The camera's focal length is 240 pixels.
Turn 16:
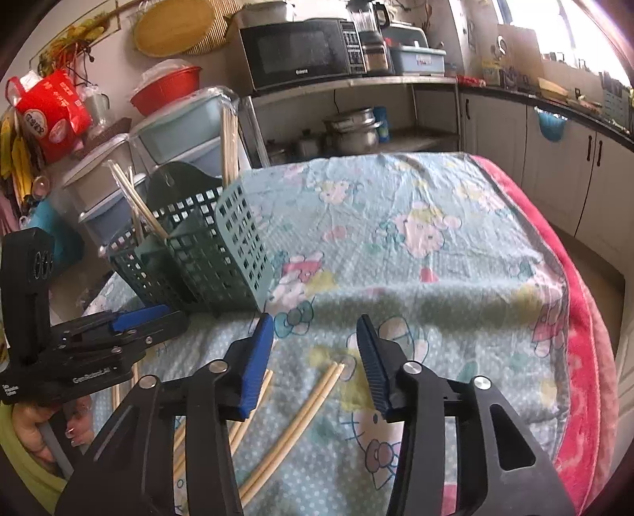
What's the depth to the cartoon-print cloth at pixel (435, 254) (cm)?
24.8
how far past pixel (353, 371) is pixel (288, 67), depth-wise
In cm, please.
46.5
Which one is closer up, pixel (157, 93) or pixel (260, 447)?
pixel (260, 447)
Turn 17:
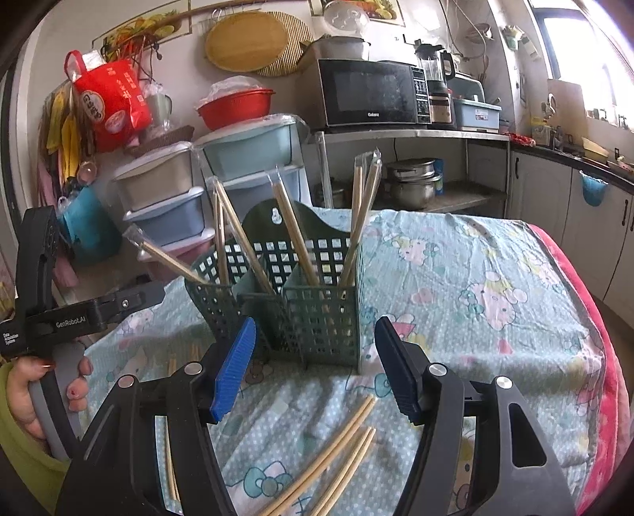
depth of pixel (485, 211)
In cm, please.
123.2
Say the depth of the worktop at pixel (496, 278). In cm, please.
30.3
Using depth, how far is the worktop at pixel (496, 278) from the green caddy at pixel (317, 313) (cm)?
29.8
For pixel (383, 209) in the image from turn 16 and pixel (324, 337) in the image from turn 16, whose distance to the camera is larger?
pixel (383, 209) in the image from turn 16
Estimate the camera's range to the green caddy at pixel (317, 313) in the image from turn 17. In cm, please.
20.2
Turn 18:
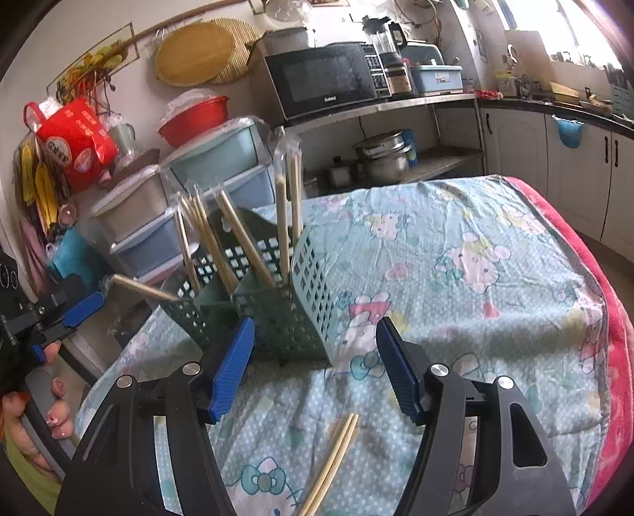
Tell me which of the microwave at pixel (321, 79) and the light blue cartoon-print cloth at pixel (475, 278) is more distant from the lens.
microwave
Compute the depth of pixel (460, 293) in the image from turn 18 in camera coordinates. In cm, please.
24.2
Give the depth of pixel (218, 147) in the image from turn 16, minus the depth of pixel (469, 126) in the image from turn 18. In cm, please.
-37.6
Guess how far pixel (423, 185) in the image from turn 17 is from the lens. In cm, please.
90.6
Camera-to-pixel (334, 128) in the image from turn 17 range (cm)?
73.5
